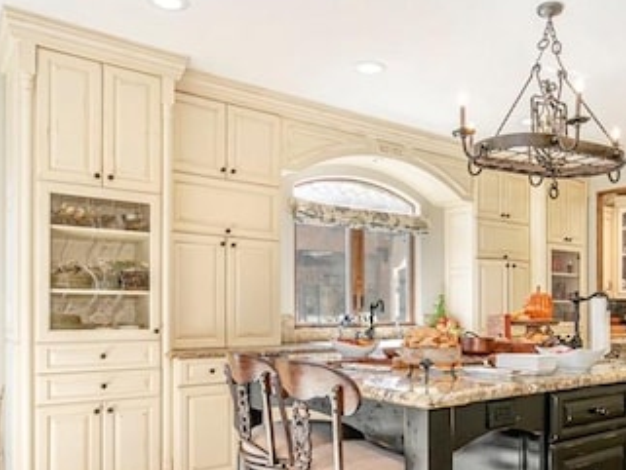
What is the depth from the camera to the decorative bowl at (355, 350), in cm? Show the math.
Edges: (334, 348), (378, 348)
True size across the view: about 19.5 cm
Apparent size = 378 - 334 = 44 px
Focal length: about 610 px
Depth = focal length * true size / apparent size = 610 * 19.5 / 44 = 270.3 cm
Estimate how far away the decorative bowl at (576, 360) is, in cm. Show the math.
Edges: (540, 351), (604, 358)
True size across the view: about 23.9 cm
Apparent size = sqrt((604 - 540)^2 + (358 - 351)^2) = 64 px
Depth = focal length * true size / apparent size = 610 * 23.9 / 64 = 227.8 cm
